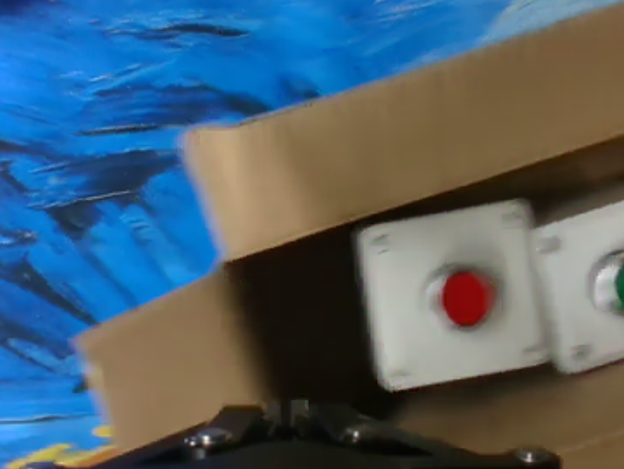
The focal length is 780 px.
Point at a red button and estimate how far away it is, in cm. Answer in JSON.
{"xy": [469, 293], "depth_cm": 33.4}
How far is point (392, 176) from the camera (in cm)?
28.1
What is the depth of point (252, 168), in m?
0.268
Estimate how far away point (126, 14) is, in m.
0.429
